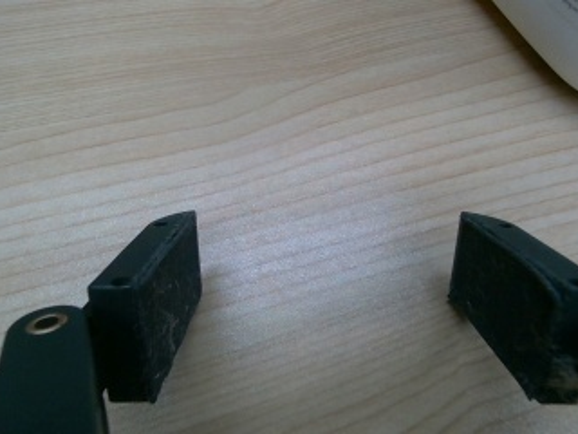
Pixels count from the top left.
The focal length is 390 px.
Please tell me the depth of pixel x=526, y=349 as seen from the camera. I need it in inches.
It's about 2.8in away.

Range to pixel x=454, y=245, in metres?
Close to 0.128m.

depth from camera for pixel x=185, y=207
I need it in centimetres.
Around 12.9cm.

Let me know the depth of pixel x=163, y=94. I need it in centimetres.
15.1cm from the camera.

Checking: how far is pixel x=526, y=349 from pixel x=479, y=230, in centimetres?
Somewhere around 2.5cm.

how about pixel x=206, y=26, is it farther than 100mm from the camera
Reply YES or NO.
YES

